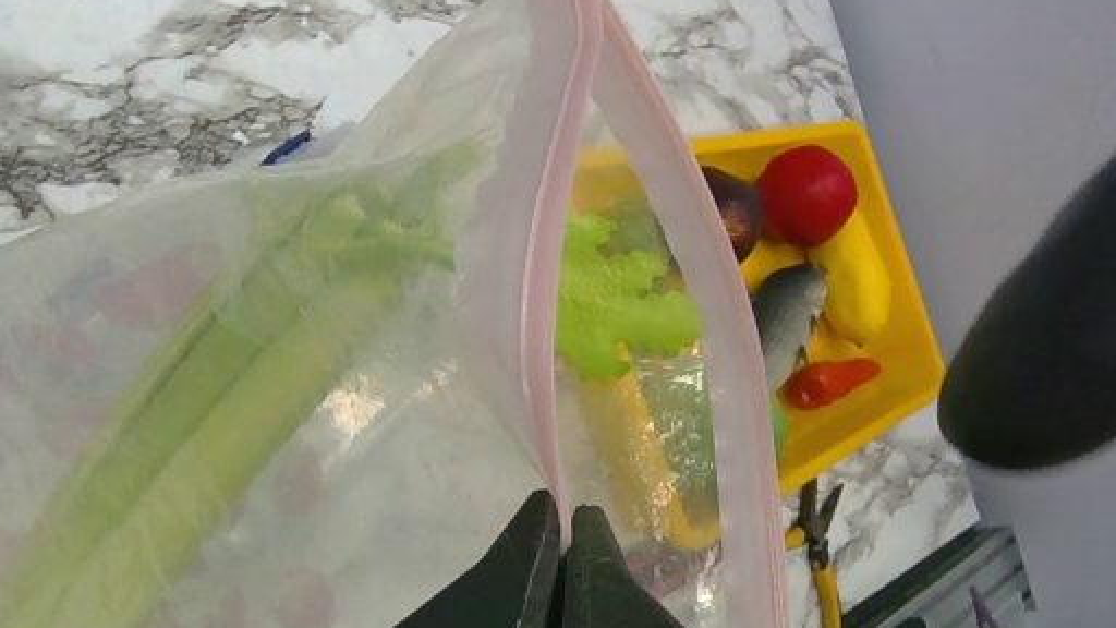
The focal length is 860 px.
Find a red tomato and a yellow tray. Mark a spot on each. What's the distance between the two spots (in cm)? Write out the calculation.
Red tomato: pixel (807, 190), depth ~ 65.5 cm
Yellow tray: pixel (822, 435), depth ~ 66.6 cm
Offset in the image plane ~ 18.8 cm
Depth offset = 66.6 - 65.5 = 1.1 cm
Total distance = sqrt(offset in the image plane**2 + depth offset**2) = sqrt(18.8**2 + 1.1**2) = 18.8 cm
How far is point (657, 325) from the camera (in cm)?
18.9
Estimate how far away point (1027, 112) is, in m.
0.781
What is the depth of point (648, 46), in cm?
66.2
